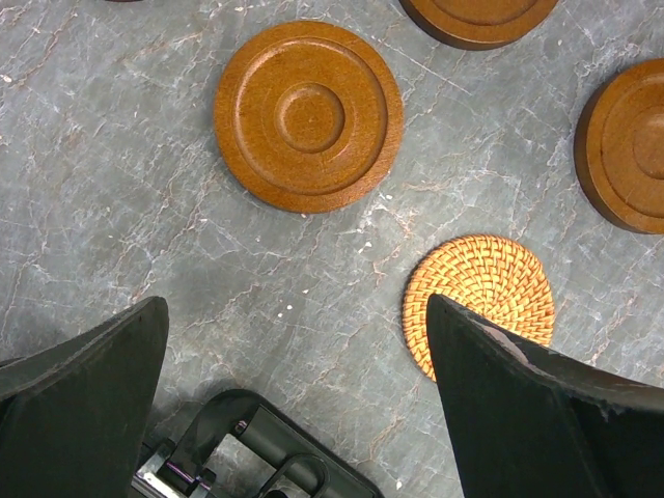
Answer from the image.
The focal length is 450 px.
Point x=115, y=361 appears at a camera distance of 10.2 cm.
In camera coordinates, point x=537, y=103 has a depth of 29.1 cm.
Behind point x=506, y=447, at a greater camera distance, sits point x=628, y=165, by 19.7 cm.
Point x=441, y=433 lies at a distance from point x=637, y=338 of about 14.4 cm.
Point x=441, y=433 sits 28.7 cm from the camera.
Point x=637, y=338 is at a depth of 30.6 cm.
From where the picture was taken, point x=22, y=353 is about 24.6 cm away.
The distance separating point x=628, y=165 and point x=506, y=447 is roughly 26.4 cm.
